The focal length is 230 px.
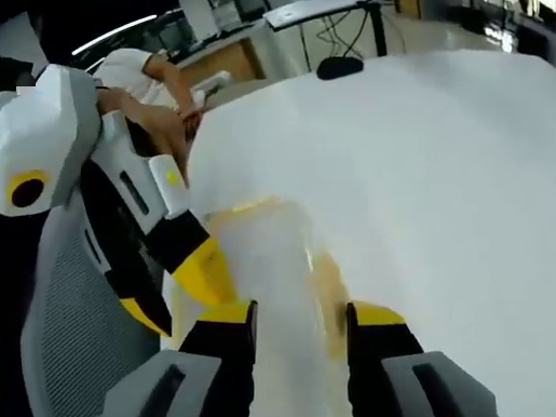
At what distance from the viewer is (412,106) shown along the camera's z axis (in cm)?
27.6

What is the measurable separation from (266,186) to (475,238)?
0.243 metres

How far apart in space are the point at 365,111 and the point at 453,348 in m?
0.319

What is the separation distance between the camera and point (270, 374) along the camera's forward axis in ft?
0.526

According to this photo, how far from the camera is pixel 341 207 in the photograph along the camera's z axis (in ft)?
0.745

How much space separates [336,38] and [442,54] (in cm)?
48.3

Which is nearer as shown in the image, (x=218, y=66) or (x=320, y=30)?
(x=320, y=30)

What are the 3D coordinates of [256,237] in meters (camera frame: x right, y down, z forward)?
(-0.023, 0.031, 0.246)

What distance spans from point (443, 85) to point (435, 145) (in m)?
0.181

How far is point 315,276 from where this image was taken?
0.650 feet

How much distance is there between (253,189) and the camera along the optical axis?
0.289 metres

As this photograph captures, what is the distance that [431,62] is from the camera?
34.1cm

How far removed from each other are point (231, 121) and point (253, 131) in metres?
0.084

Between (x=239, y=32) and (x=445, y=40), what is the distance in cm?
280.4

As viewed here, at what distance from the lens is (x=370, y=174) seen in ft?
0.776

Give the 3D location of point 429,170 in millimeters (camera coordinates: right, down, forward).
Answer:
(166, -42, 210)

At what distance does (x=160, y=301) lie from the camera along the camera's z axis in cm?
14.2

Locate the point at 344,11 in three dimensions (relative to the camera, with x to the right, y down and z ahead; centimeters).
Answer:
(13.5, -43.3, 34.6)

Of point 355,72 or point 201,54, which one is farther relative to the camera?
point 201,54

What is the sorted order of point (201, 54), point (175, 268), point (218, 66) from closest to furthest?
point (175, 268) < point (201, 54) < point (218, 66)

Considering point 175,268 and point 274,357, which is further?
point 274,357

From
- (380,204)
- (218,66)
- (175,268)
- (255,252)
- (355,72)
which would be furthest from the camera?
(218,66)

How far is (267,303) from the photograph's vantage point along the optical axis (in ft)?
0.657
